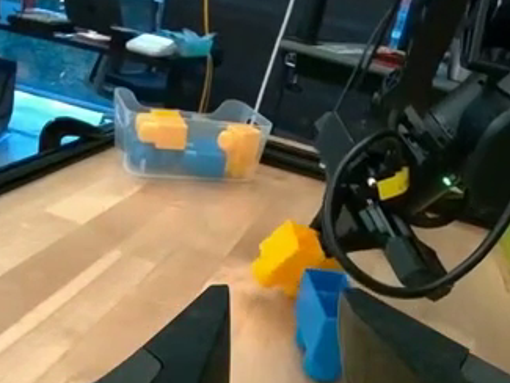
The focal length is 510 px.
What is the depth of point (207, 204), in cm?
60.7
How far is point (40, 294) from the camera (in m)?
0.391
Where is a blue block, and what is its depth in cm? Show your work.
Position in the image: (324, 283)
Opposite edges: (314, 378), (324, 270)
Apparent size = sqrt((324 - 314)^2 + (378 - 270)^2) = 108 px
Real size ≈ 7.9 cm
Distance from the camera = focal length * real size / apparent size = 510 * 7.9 / 108 = 37.3 cm
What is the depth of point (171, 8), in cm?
318.1
